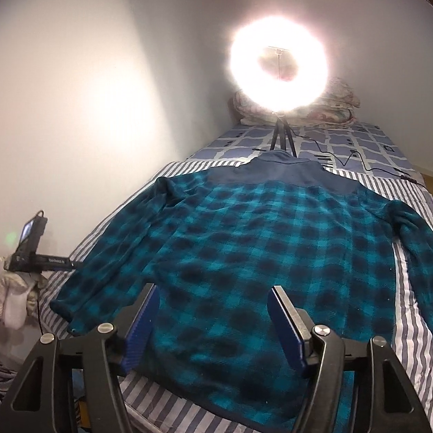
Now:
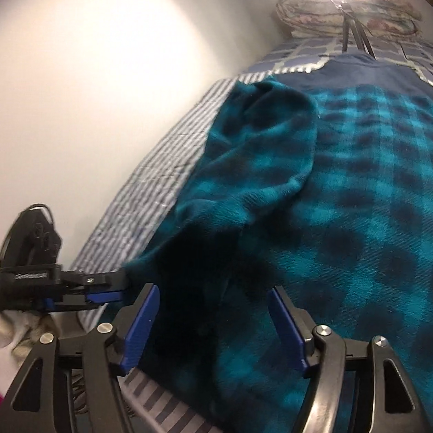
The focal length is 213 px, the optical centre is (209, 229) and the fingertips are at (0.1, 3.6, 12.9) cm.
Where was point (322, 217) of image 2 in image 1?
[215, 267]
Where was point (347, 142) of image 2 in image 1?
[242, 225]
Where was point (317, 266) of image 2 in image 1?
[209, 291]
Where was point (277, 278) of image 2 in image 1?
[186, 297]
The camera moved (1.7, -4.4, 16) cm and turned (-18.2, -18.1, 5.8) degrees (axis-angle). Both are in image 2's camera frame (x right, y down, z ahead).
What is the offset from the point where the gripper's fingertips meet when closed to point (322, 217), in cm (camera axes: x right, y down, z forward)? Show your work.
Match in image 1: (215, 267)
Lens distortion: too large to triangulate
Estimated depth ≈ 18.1 cm
Right of the camera ≈ 10.7 cm
Down from the camera ≈ -1.1 cm
From the fingertips = (right, down, depth) − fingertips = (10.7, -1.1, 18.1) − (0.1, 3.6, 12.9) = (10.6, -4.7, 5.2) cm
If I closed now, would that point be between the fingertips? no
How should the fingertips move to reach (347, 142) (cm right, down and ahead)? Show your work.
Match in image 1: (242, 225)
Lens distortion: too large to triangulate
Estimated depth ≈ 20.8 cm
Right of the camera ≈ 17.2 cm
Down from the camera ≈ -10.8 cm
From the fingertips = (right, down, depth) − fingertips = (17.2, -10.8, 20.8) − (0.1, 3.6, 12.9) = (17.1, -14.4, 7.9) cm
If I closed now, would that point be between the fingertips? no
